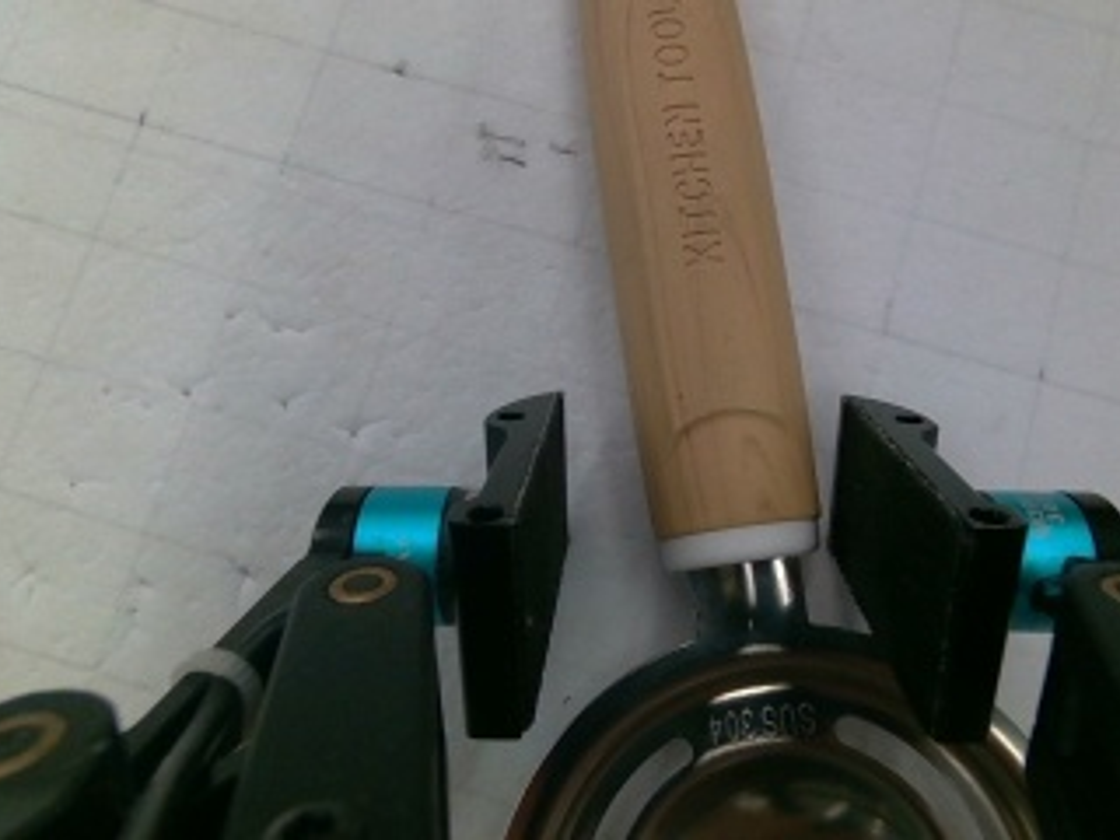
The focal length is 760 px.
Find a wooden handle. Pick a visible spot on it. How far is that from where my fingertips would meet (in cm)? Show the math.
Where the fingertips would meet: at (695, 470), depth: about 11.4 cm
Wooden handle: at (698, 264), depth: about 9.5 cm
Ahead = object depth - fingertip depth = 9.5 - 11.4 = -1.9 cm
Right of the fingertips: about -0.1 cm
Down from the fingertips: about -2.7 cm
Distance = sqrt(ahead^2 + right^2 + down^2) = sqrt((-1.9)^2 + (-0.1)^2 + (-2.7)^2) = 3.3 cm
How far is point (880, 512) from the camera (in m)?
0.083
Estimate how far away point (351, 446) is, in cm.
11.1
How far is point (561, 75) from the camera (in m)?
0.119
